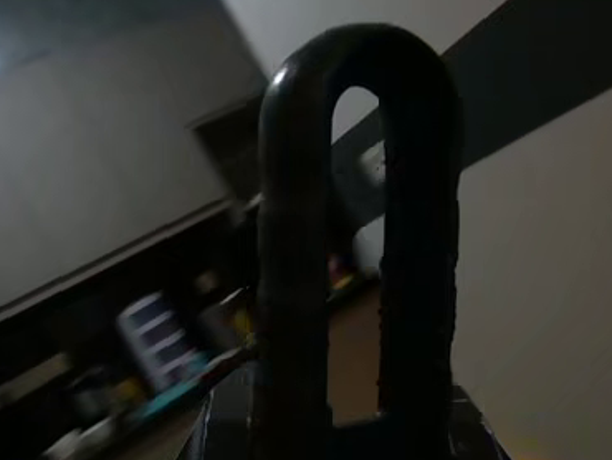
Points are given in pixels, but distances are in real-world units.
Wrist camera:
> Distance of the spot at (268, 217) relative to the spot at (308, 298)?
1.0 cm
> please estimate depth for the spot at (301, 349)
a. 13.0 cm
b. 6.8 cm
b
> How far does the camera sit from the spot at (268, 217)?
a. 4.3 cm
b. 11.8 cm
c. 2.6 cm
d. 7.1 cm
d
